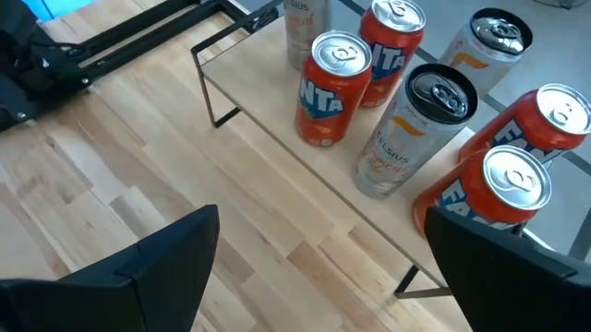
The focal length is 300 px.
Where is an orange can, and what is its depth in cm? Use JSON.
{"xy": [337, 72], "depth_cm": 25.8}
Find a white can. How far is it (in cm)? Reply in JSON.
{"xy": [489, 45], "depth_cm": 24.3}
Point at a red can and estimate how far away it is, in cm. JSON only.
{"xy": [392, 19], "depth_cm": 29.1}
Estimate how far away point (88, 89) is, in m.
0.535
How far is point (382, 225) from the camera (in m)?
0.330
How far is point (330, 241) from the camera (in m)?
0.465
